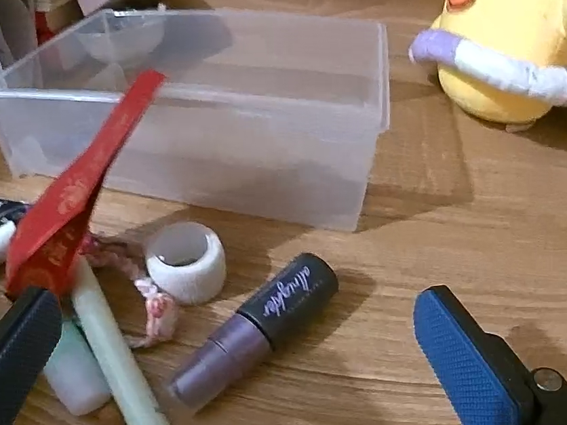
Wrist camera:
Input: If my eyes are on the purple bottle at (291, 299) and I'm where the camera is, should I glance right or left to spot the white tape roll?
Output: left
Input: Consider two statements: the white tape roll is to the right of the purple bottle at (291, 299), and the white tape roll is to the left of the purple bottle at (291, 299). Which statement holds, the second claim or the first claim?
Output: the second claim
